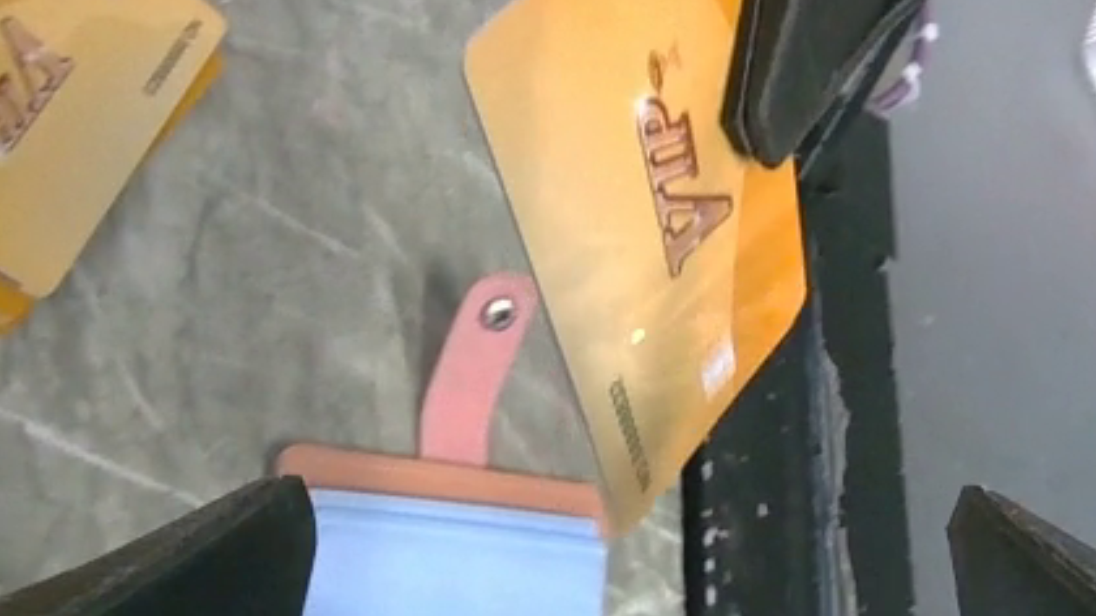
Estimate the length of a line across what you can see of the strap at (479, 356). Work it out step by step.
Physical span: about 5.4 cm
Edge pixels: (445, 461), (506, 275)
Span in the image = sqrt((506 - 445)^2 + (461 - 275)^2) = 196 px
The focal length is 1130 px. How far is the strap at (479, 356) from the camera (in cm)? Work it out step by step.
Distance = focal length * physical span / span in the image = 1130 * 5.4 / 196 = 31.1 cm
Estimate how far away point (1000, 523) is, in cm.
13.1
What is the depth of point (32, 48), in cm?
24.2
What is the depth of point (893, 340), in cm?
47.5
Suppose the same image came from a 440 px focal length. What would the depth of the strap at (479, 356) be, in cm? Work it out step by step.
Distance = focal length * physical span / span in the image = 440 * 5.4 / 196 = 12.1 cm
